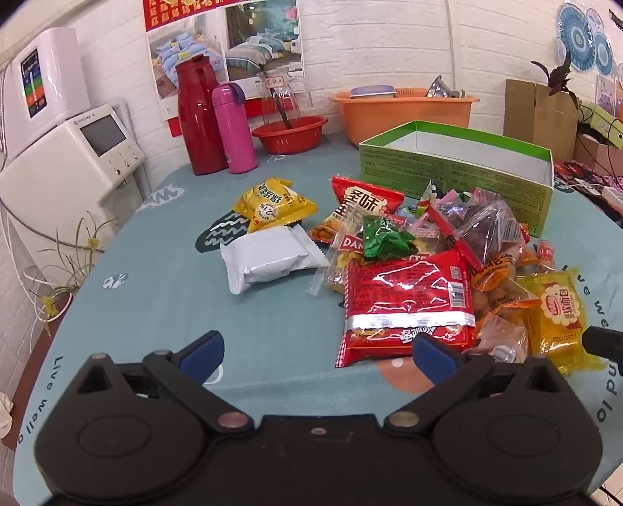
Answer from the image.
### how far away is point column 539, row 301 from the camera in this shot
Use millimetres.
I'd estimate 168 millimetres.

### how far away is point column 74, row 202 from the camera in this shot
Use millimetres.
I'd estimate 490 millimetres.

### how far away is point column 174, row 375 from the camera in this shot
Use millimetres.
I'd estimate 73 millimetres.

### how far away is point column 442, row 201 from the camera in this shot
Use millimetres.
I'd estimate 294 millimetres.

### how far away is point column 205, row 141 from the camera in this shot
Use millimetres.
I'd estimate 585 millimetres.

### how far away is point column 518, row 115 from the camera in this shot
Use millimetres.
I'd estimate 654 millimetres.

